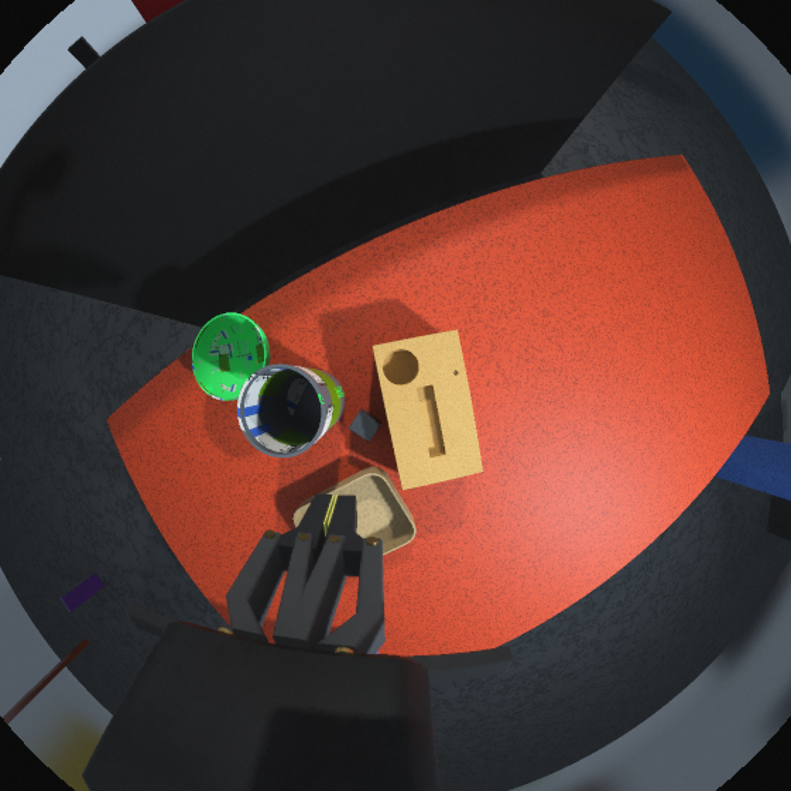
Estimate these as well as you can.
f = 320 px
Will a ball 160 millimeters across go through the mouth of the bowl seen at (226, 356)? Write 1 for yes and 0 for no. 0
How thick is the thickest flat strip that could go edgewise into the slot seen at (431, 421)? 19 millimeters
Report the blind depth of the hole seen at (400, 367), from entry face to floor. 27 millimeters
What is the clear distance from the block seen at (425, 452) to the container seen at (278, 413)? 48 millimeters
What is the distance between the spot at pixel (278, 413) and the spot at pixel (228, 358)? 120 millimeters
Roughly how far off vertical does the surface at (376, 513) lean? 90 degrees
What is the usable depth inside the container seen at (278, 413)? 141 millimeters
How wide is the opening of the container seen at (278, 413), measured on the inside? 77 millimeters
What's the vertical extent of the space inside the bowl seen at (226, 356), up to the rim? 48 millimeters
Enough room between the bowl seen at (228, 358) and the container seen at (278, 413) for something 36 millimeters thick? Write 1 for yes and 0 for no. 0
